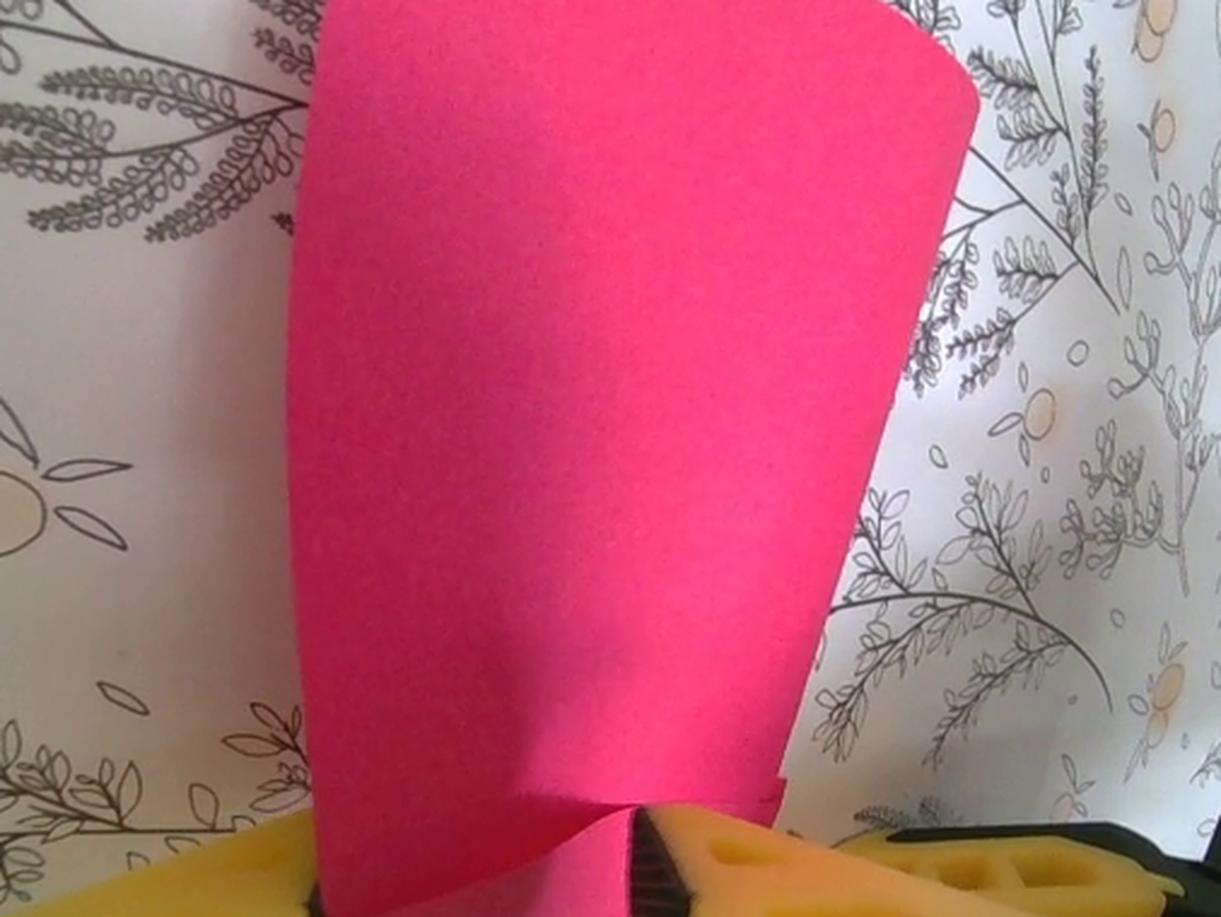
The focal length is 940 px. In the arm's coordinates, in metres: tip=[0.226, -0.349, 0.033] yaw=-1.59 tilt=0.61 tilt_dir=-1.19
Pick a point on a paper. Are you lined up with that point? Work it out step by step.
Paper: at (597, 355)
Spot straight below the gripper: (473, 820)
Error right in the image: about 0.019 m
Error up in the image: about 0.046 m
Image right, in the arm's axes = (cos(yaw), sin(yaw)) = (cos(-1.59), sin(-1.59)) = (-0.019, -1.000)
Image up, in the arm's axes = (-sin(yaw), cos(yaw)) = (1.000, -0.019)
Move = error right * image right + error up * image up = 0.019 * (-0.019, -1.000) + 0.046 * (1.000, -0.019) = (0.046, -0.020) m
Target = tip + move = (0.226, -0.349) + (0.046, -0.020) = (0.272, -0.369) m
Length of the move = sqrt(0.046^2 + (-0.020)^2) = 0.050 m
Lined up (within 0.02 m)? 0.050 >= 0.02, so no
